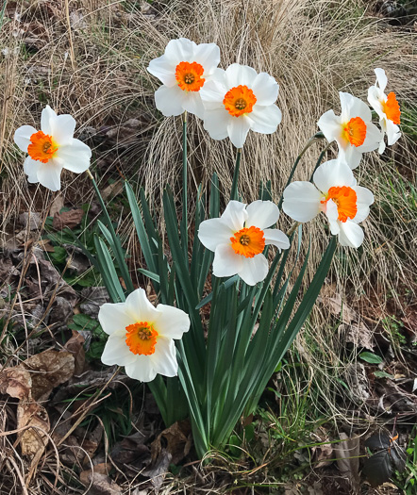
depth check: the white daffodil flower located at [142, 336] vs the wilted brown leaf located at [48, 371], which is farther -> wilted brown leaf
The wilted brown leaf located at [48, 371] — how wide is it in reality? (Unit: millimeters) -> 46
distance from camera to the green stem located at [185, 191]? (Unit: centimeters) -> 82
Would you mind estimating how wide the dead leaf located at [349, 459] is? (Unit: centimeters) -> 3
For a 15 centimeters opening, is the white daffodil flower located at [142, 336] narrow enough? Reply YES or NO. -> YES.
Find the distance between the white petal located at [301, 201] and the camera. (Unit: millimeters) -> 707
